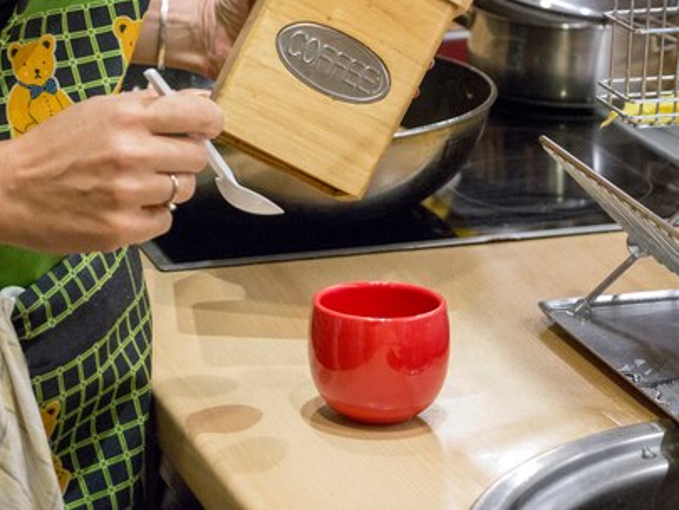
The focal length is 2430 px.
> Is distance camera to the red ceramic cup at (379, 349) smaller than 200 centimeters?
Yes.
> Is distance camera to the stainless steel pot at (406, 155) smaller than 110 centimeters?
No.
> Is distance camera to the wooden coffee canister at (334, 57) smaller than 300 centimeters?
Yes.
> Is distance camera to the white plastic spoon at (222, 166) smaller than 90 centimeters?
No.
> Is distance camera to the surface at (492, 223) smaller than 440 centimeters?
Yes.
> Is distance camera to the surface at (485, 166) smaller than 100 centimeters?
No.
